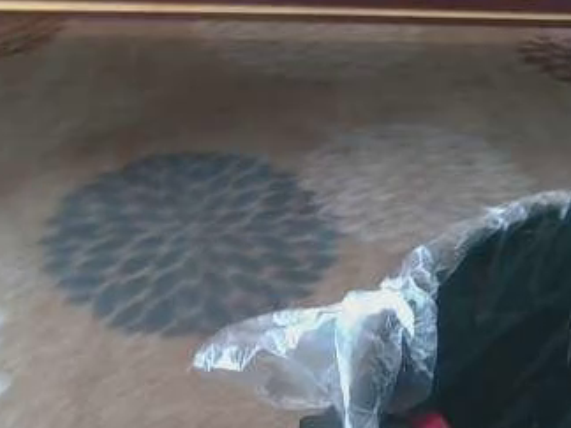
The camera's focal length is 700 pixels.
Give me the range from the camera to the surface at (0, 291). roughly 809 mm
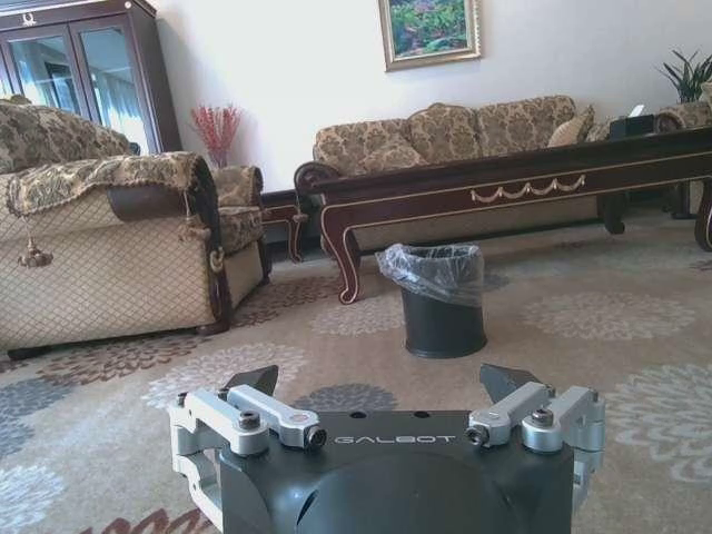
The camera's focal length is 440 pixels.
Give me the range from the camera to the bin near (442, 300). roughly 1119 mm
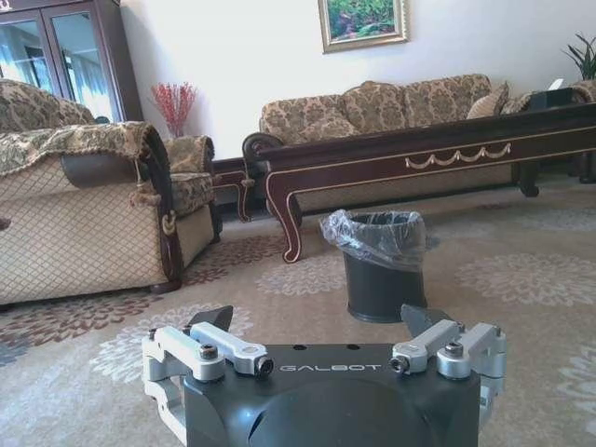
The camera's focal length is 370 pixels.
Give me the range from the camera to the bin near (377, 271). roughly 961 mm
